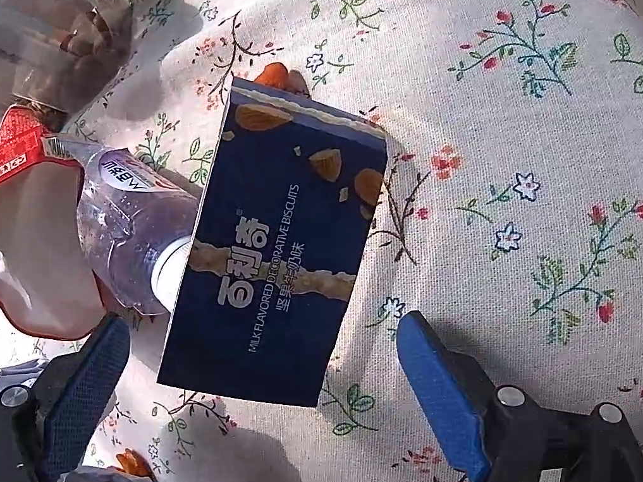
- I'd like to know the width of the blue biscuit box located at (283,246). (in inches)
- Looks like 2.1 in.
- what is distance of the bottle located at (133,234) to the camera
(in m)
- 0.143 m.
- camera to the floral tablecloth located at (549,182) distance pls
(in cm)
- About 10.0 cm from the camera.
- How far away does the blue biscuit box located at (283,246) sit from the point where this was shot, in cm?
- 11.8 cm from the camera.
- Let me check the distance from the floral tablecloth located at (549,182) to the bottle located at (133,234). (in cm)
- They're about 14.8 cm apart.
